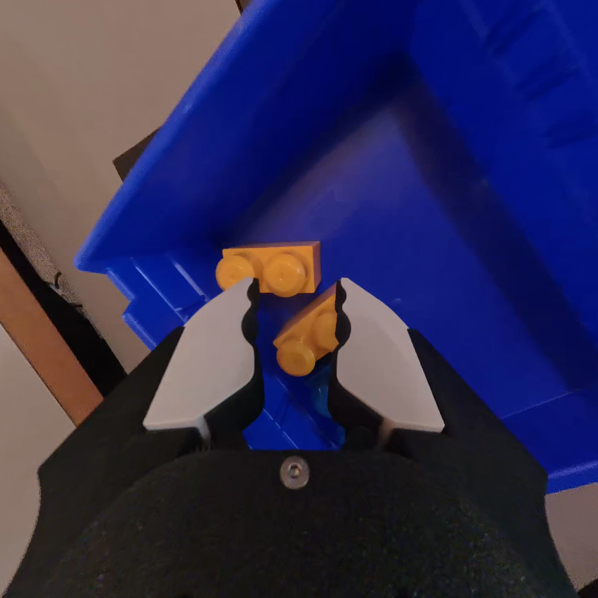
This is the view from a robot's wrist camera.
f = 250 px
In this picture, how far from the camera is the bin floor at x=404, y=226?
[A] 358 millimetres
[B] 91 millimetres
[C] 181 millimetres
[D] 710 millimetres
C
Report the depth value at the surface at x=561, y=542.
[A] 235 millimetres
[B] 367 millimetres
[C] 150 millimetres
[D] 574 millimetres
A
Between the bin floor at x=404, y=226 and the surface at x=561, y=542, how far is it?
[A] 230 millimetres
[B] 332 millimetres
B
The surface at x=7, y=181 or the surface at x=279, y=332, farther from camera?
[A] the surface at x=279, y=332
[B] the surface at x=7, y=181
B
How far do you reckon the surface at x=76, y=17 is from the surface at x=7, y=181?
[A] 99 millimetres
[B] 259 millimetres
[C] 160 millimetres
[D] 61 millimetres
C
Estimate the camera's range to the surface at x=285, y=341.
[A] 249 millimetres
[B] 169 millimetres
B
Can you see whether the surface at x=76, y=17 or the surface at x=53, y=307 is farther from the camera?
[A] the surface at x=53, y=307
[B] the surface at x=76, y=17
A
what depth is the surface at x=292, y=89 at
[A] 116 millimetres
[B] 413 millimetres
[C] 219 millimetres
A
